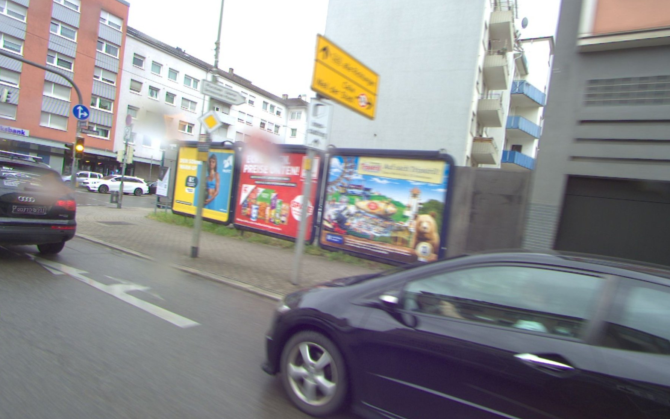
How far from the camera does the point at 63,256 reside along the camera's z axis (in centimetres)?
700

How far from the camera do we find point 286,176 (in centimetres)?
1188

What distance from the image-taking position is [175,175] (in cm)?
1542

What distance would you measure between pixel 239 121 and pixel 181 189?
1667 inches

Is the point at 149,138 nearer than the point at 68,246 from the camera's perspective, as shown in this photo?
No

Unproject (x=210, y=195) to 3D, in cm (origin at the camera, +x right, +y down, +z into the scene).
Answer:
(-467, -51, 1409)

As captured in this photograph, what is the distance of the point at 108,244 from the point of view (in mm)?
9537

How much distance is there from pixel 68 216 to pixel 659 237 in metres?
10.7

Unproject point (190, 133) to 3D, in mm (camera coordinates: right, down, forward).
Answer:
(-18665, -9431, 48821)

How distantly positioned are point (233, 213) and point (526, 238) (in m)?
9.36

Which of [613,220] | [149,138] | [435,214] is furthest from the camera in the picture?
[149,138]

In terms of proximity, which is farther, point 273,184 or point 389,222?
point 273,184

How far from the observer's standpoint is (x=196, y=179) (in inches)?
577

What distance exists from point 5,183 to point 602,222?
10.7 metres

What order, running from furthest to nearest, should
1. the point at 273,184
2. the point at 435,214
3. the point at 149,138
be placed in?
1. the point at 149,138
2. the point at 273,184
3. the point at 435,214

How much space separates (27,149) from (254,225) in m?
34.6

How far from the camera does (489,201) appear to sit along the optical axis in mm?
8280

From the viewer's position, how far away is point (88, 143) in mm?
38731

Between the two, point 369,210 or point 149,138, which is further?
point 149,138

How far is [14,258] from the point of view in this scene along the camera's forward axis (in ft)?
21.7

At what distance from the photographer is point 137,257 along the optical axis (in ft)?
27.8

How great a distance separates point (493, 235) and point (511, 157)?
25204 mm

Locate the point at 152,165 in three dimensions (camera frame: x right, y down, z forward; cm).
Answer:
(-2165, -503, 4492)
